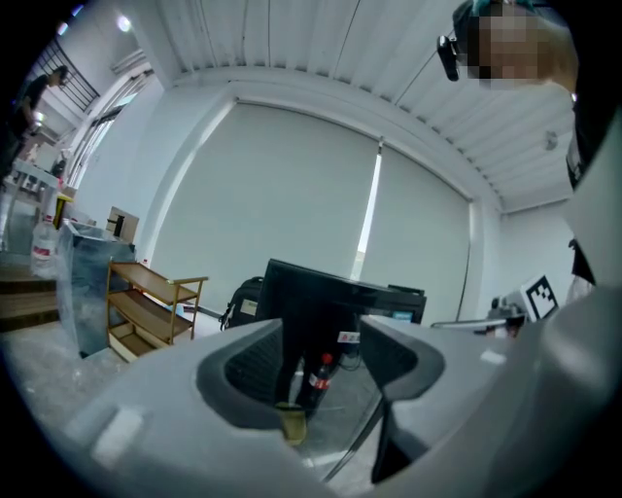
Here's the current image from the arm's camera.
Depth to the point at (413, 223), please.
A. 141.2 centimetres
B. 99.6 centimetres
A
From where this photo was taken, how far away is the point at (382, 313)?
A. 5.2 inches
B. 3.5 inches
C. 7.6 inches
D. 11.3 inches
D
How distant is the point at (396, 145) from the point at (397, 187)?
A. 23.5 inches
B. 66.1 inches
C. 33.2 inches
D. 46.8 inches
A
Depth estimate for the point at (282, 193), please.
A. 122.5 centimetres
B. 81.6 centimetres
A
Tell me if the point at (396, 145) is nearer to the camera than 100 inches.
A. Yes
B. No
A
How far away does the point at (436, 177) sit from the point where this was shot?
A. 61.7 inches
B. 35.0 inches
A
